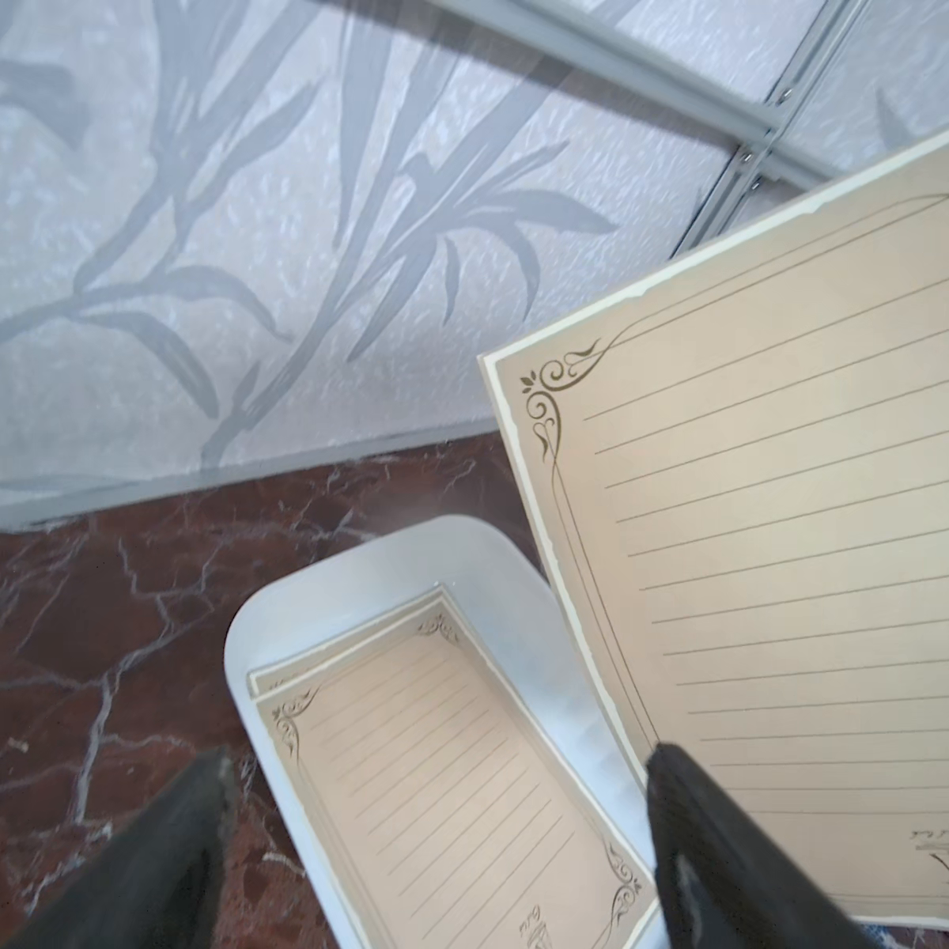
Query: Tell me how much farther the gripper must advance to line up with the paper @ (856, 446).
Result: Around 11.1 centimeters
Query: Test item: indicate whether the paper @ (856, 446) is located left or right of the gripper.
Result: Right
